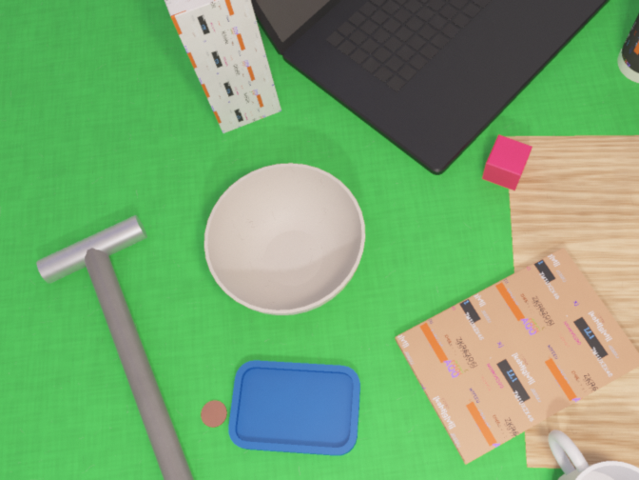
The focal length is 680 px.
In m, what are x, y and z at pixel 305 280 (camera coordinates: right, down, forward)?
(-0.014, 0.041, 0.696)

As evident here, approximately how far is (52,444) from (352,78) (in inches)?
19.41

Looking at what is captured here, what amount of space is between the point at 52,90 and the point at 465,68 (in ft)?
1.600

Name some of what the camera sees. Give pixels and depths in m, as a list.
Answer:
- tray (295,408): 0.650 m
- mug (598,474): 0.597 m
- hammer (124,333): 0.672 m
- bowl (284,239): 0.715 m

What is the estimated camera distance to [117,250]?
28.46 inches

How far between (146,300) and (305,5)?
0.382m

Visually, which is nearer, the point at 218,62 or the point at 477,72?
the point at 218,62

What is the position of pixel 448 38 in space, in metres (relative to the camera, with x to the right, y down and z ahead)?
(0.149, -0.232, 0.780)

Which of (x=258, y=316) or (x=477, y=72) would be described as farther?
(x=477, y=72)

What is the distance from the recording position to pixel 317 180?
0.687 meters

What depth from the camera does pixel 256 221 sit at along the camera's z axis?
0.713m

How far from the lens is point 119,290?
697mm

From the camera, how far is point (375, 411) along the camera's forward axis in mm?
643

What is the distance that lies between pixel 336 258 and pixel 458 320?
138 mm

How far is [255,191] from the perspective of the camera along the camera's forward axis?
2.290 feet

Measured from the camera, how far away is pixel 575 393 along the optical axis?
618mm

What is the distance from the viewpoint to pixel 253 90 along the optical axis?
728mm

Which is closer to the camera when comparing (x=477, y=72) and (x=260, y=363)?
(x=260, y=363)
